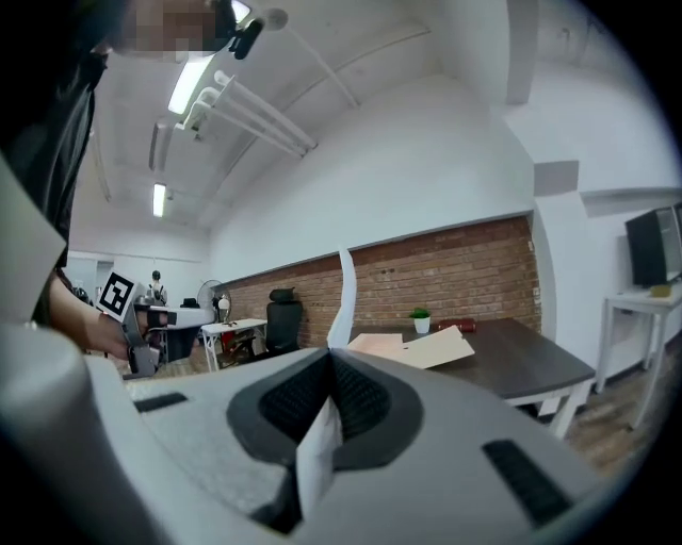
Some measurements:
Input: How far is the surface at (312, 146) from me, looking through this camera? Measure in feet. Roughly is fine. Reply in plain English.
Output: The camera's distance to the surface at (312, 146) comes out to 5 ft.
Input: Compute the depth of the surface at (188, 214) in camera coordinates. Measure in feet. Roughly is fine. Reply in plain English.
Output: The distance from the camera to the surface at (188, 214) is 10 ft.
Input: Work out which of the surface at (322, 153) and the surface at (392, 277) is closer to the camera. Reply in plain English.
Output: Of the surface at (322, 153) and the surface at (392, 277), the camera is closer to the surface at (392, 277).
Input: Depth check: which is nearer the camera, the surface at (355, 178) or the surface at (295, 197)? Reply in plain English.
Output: Between the surface at (355, 178) and the surface at (295, 197), the one that comes first in depth is the surface at (355, 178).
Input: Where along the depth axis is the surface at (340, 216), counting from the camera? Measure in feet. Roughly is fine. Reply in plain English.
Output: Along the camera's viewing axis, the surface at (340, 216) is 5 ft out.
